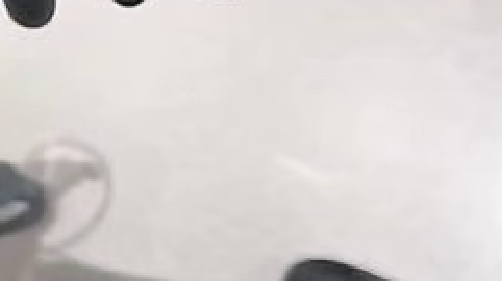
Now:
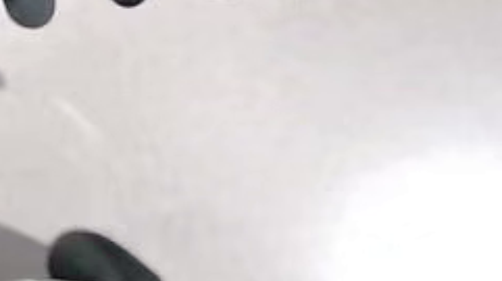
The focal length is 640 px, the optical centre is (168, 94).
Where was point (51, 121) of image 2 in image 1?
[244, 165]
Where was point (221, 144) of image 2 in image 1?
[418, 138]
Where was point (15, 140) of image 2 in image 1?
[217, 191]
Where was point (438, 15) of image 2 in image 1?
out of view
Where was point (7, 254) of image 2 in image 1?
out of view
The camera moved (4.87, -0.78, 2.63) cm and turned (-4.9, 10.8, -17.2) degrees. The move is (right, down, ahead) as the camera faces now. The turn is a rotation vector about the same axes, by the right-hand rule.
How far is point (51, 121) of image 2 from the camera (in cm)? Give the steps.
Same point in image 1: (244, 165)
Lens distortion: small
Corrected for the turn = (244, 165) rotated by (4.9, -10.8, 17.2) degrees = (109, 112)
Shift in x = 109 − 51 = 58 px
Pixels from centre = 109 − 168 = -59 px
Depth = (focal length × move right − pixels from centre × move ahead) ÷ shift = (640 × 4.87 − (-59) × 2.63) ÷ 58 = (3116.8 − (-155.17)) ÷ 58 = 3271.97 ÷ 58 = 56.4 cm
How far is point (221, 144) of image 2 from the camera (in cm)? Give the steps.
Same point in image 1: (418, 138)
Lens distortion: small
Corrected for the turn = (418, 138) rotated by (4.9, -10.8, 17.2) degrees = (273, 133)
Shift in x = 273 − 221 = 52 px
Pixels from centre = 273 − 168 = 105 px
Depth = (focal length × move right − pixels from centre × move ahead) ÷ shift = (640 × 4.87 − 105 × 2.63) ÷ 52 = (3116.8 − 276.15) ÷ 52 = 2840.65 ÷ 52 = 54.6 cm
